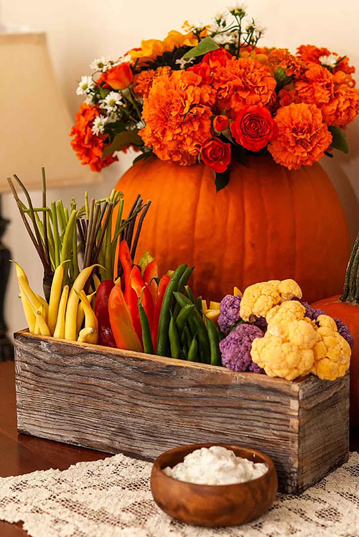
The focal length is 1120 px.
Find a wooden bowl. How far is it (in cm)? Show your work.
Location: (213, 496)
Edges: (150, 488), (275, 494)
Size in the image = √((275 − 150)² + (494 − 488)²) = 125 px
Actual size ≈ 10.6 cm
Depth = focal length × actual size / size in the image = 1120 × 10.6 / 125 = 95.0 cm
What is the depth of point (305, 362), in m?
1.011
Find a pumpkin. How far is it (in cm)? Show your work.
Location: (242, 224)
Edges: (125, 203), (348, 246)
Size in the image = √((348 − 125)² + (246 − 203)²) = 227 px
Actual size ≈ 26.5 cm
Depth = focal length × actual size / size in the image = 1120 × 26.5 / 227 = 130.7 cm
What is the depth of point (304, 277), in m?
1.307
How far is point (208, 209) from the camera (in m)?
1.283
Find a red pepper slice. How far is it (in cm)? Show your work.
Location: (158, 308)
Edges: (154, 353), (164, 274)
Size in the image = √((164 − 154)² + (353 − 274)²) = 80 px
Actual size ≈ 8.0 cm
Depth = focal length × actual size / size in the image = 1120 × 8.0 / 80 = 112.0 cm
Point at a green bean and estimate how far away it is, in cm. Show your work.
Location: (167, 312)
Edges: (159, 355), (179, 265)
Size in the image = √((179 − 159)² + (355 − 265)²) = 92 px
Actual size ≈ 9.1 cm
Depth = focal length × actual size / size in the image = 1120 × 9.1 / 92 = 110.8 cm
